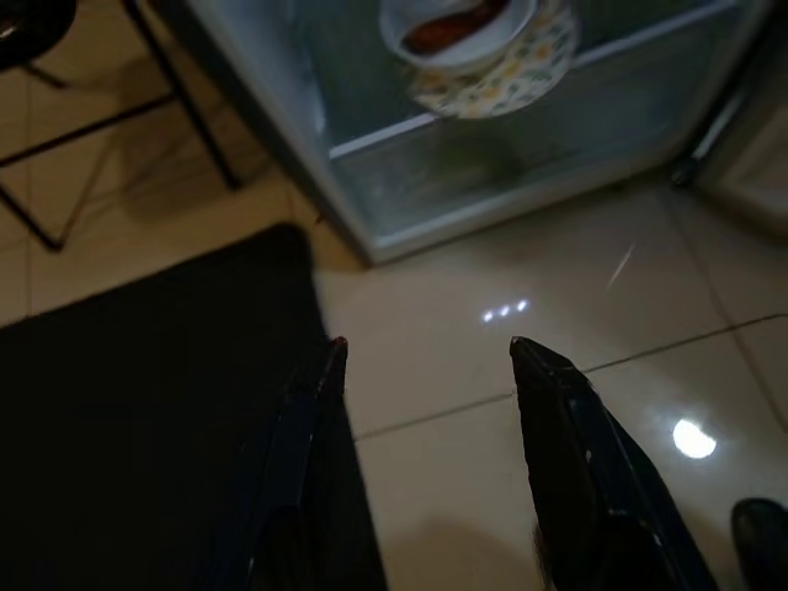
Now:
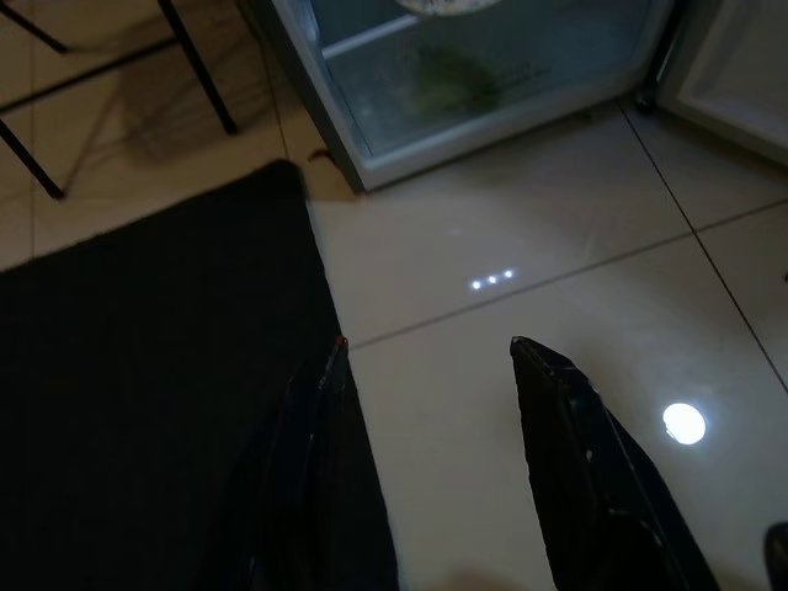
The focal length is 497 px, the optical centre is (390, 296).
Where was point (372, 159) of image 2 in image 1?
[381, 237]
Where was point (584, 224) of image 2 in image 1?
[611, 310]
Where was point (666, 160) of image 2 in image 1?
[703, 240]
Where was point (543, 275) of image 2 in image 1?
hidden
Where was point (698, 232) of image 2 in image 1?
[737, 328]
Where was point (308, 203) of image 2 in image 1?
[314, 273]
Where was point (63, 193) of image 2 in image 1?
[59, 246]
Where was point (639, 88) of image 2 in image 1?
[678, 161]
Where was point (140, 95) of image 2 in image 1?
[140, 141]
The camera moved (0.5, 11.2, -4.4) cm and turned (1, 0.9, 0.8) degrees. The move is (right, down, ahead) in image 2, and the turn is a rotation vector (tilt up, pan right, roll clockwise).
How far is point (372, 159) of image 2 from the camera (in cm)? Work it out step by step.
In image 1: (381, 237)
Lens distortion: small
With the camera's turn undone = (381, 237) rotated by (-1, -0.9, -0.8) degrees = (372, 246)
Shift in y = 246 - 159 = 87 px
Pixels from centre = 246 - 296 = -50 px
Depth = (focal length · move down - pixels from centre · move ahead) / shift = (497 · 11.2 - (-50) · (-4.4)) / 87 = (5566.4 - 220) / 87 = 5346.4 / 87 = 61.5 cm
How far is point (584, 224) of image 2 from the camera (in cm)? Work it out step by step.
In image 1: (611, 310)
Lens distortion: small
With the camera's turn undone = (611, 310) rotated by (-1, -0.9, -0.8) degrees = (602, 316)
Shift in y = 316 - 224 = 92 px
Pixels from centre = 316 - 296 = 20 px
Depth = (focal length · move down - pixels from centre · move ahead) / shift = (497 · 11.2 - 20 · (-4.4)) / 92 = (5566.4 - (-88)) / 92 = 5654.4 / 92 = 61.5 cm
